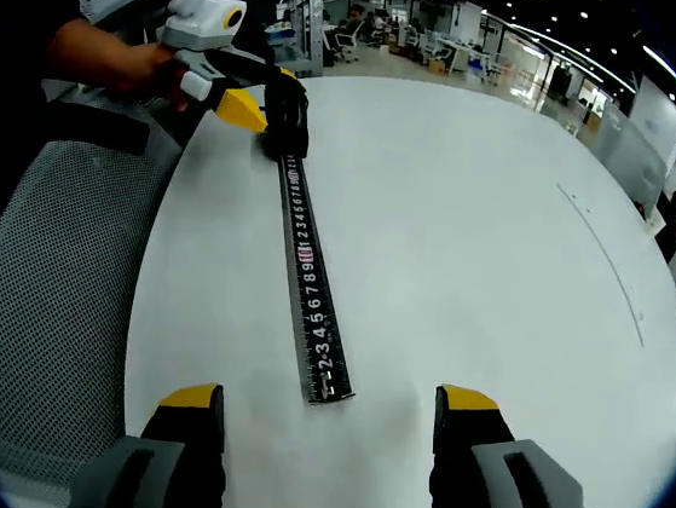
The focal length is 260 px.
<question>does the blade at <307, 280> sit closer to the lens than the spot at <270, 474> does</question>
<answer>No</answer>
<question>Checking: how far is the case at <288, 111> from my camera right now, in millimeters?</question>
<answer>The camera is 244 millimeters from the case at <288, 111>.</answer>
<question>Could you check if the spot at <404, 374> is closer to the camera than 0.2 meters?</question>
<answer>Yes</answer>
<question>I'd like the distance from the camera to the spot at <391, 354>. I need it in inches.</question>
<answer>6.0 inches, roughly.</answer>
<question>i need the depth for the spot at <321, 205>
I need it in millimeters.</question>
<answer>Roughly 228 millimeters.</answer>
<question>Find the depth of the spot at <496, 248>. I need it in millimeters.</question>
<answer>I'd say 209 millimeters.</answer>
